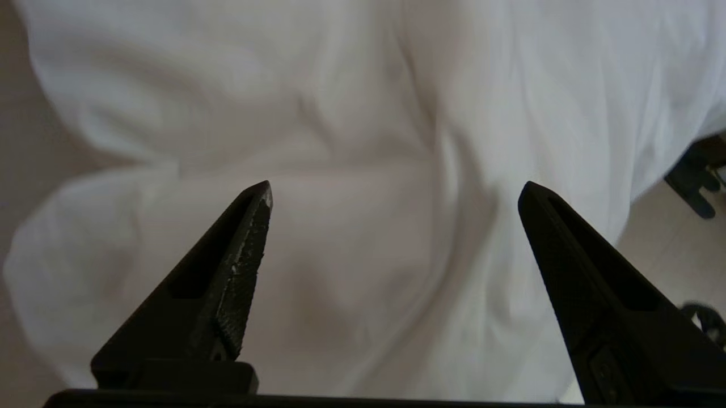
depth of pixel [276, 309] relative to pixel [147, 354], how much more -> about 111 mm
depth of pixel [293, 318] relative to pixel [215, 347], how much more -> about 100 mm
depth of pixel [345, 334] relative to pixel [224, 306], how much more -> about 103 mm
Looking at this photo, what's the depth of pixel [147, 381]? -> about 61 mm
